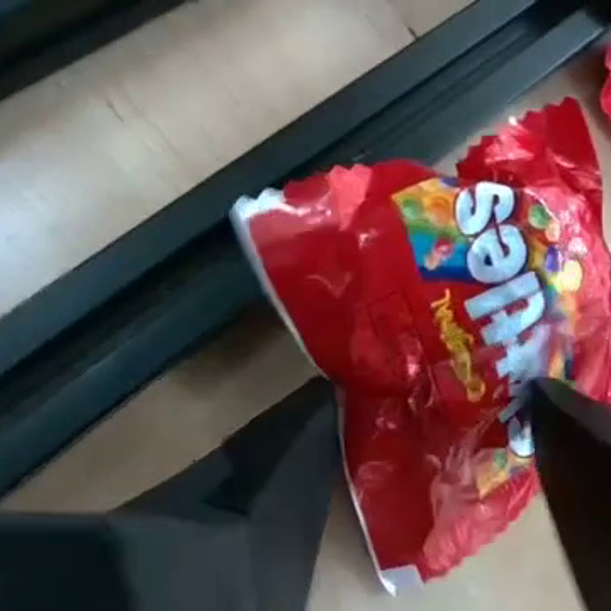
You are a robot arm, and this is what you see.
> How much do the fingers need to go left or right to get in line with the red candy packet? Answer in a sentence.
Centering the tool tip on the red candy packet calls for a sideways translation of 0.3 cm left.
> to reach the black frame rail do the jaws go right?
no
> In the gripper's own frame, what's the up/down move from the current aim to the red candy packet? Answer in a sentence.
Relative to where the jaws point in the wrist view, the red candy packet is 2.4 cm up.
